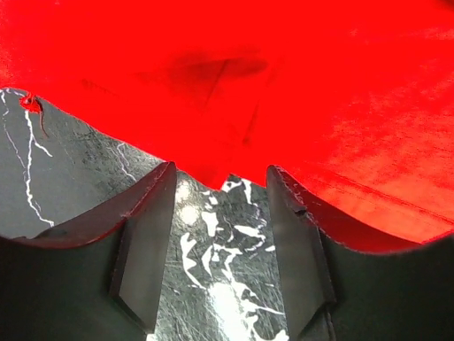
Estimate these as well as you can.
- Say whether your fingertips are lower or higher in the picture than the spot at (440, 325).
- Higher
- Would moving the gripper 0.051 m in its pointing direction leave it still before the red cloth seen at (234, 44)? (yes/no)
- No
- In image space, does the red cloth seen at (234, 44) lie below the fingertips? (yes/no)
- No
